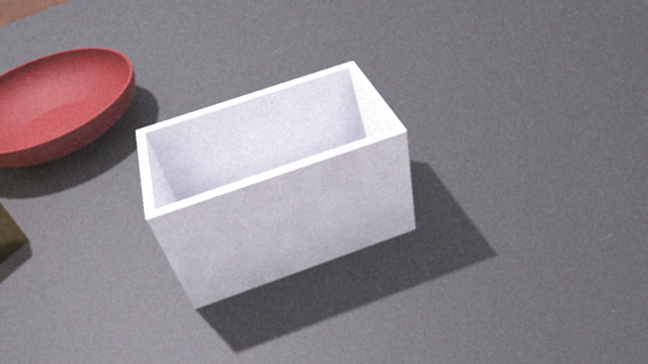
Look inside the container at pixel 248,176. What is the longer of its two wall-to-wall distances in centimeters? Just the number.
15

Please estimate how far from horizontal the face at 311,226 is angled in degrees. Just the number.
90

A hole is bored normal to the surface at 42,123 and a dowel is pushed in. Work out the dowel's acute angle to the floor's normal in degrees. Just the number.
0

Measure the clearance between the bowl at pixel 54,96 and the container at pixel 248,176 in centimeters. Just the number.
12

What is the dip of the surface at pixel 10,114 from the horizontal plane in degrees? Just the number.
30

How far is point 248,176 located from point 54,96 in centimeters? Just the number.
30

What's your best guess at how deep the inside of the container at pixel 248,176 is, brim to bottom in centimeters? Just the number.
8

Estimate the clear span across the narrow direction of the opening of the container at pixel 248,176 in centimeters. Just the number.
8

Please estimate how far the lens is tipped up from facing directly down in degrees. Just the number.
49

